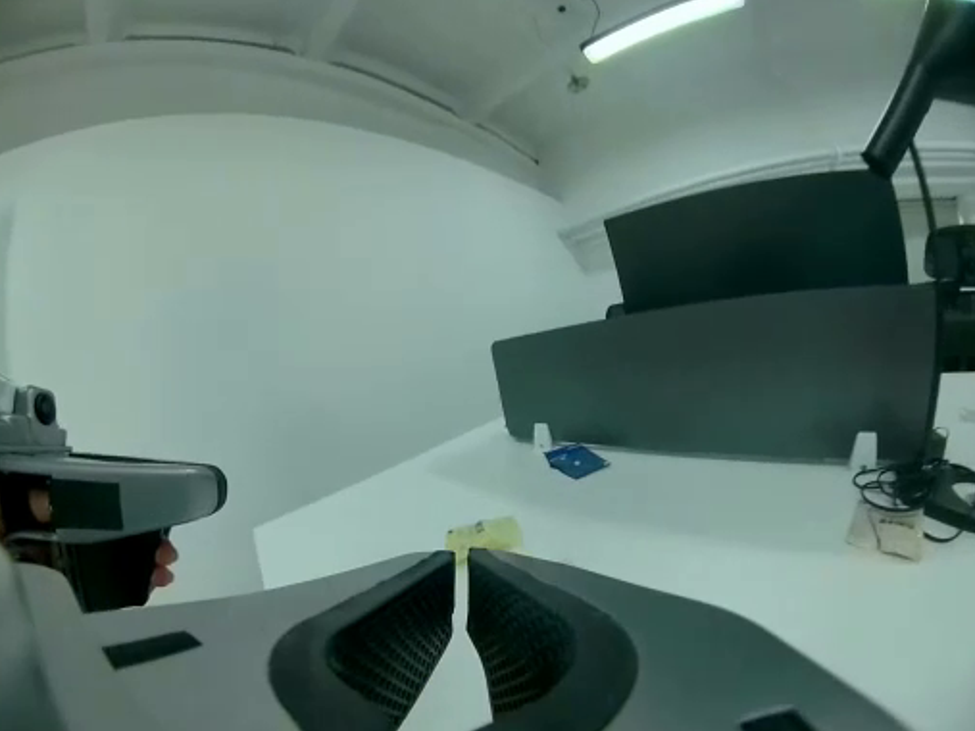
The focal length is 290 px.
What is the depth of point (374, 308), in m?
1.39
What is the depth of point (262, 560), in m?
0.39
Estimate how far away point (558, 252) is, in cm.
269.9
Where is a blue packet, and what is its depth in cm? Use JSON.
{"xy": [575, 460], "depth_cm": 50.7}
